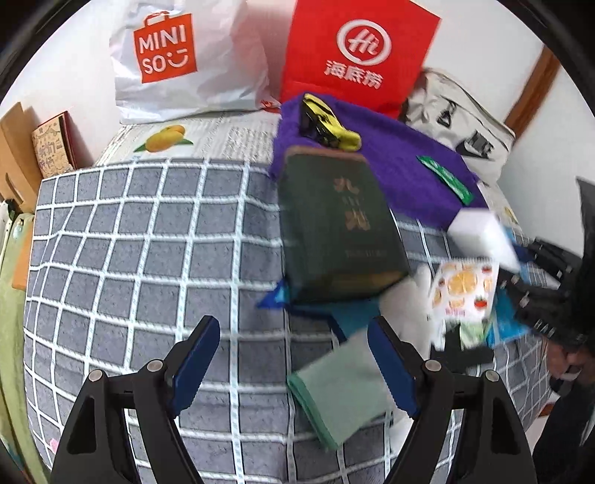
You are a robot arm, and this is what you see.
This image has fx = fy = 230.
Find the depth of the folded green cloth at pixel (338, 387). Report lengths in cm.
14.5
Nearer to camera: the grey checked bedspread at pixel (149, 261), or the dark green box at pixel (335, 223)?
dark green box
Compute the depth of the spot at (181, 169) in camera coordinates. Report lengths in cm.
19.8
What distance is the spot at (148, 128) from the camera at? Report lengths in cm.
25.4
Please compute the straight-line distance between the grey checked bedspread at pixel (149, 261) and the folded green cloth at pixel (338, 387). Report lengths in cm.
18.3
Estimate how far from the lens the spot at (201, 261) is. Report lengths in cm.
17.7
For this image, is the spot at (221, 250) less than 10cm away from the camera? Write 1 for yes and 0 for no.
0
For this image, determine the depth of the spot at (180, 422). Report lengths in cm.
11.4
